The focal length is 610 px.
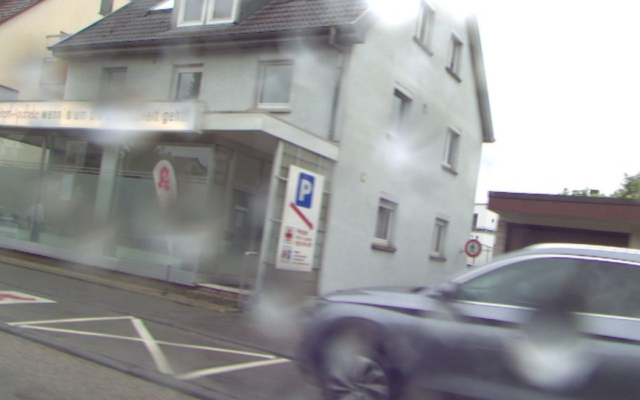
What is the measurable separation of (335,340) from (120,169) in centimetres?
1049

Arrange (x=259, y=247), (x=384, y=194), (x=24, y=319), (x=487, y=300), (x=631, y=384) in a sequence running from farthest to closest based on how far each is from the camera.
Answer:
(x=384, y=194) > (x=259, y=247) > (x=24, y=319) > (x=487, y=300) > (x=631, y=384)

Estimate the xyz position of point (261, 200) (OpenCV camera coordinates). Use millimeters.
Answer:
(-1314, 32, 13974)

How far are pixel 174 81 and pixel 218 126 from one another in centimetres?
554

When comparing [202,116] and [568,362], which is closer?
[568,362]

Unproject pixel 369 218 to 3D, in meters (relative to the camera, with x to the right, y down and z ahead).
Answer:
(1.23, 0.45, 14.87)

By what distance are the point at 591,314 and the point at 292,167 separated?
8.76m

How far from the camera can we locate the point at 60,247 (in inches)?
587

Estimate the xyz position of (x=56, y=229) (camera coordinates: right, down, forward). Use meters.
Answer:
(-6.24, 0.71, 15.10)

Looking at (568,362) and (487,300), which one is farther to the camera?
(487,300)

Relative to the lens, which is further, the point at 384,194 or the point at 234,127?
the point at 384,194

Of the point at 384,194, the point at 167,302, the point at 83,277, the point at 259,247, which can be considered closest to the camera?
the point at 167,302

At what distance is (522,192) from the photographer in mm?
12090

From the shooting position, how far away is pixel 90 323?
828cm

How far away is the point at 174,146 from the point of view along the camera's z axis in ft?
47.8

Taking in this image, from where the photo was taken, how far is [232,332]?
8676 mm

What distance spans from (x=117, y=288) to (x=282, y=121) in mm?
4542

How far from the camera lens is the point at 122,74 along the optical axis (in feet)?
67.8

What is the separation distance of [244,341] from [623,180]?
532 inches

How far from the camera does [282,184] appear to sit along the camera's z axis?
477 inches

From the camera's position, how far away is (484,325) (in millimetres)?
4255

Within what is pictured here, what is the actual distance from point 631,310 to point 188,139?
10522 millimetres

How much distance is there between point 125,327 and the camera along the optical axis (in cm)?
824
